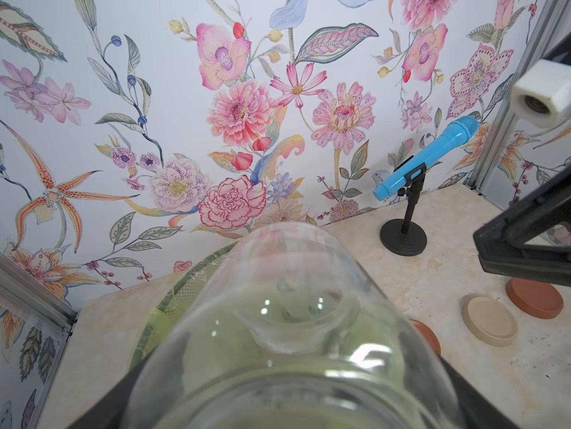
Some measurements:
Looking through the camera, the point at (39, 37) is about 322 millimetres away.
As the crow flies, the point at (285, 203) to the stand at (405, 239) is 312 millimetres.
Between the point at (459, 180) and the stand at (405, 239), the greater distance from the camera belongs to the point at (459, 180).
